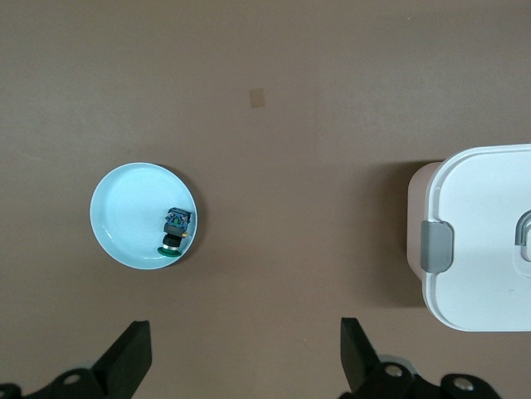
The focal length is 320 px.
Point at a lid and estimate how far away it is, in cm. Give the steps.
Pixel: (476, 278)
Opposite edges: (476, 148), (476, 330)
Size in the image = 330 - 148 = 182 px
Physical size: about 22.9 cm
Distance from the camera = focal length * physical size / size in the image = 320 * 22.9 / 182 = 40.3 cm
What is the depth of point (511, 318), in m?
0.401
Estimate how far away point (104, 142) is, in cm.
54.6
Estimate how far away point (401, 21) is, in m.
0.498
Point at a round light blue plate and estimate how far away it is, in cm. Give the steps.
Pixel: (133, 197)
Opposite edges: (143, 163), (143, 268)
Size in the image = 268 - 163 = 105 px
Physical size: about 18.3 cm
Distance from the camera = focal length * physical size / size in the image = 320 * 18.3 / 105 = 55.8 cm
